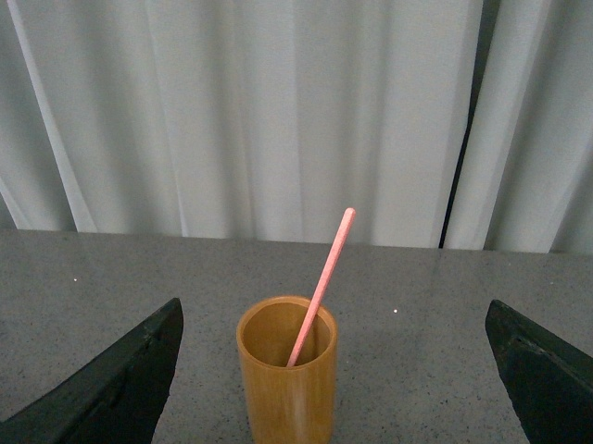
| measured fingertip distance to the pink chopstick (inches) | 8 |
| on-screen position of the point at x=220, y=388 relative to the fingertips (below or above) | below |
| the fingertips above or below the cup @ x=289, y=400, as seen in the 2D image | above |
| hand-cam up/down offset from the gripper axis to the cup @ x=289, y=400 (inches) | down 7 |
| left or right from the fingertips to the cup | left |
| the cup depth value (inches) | 11 |
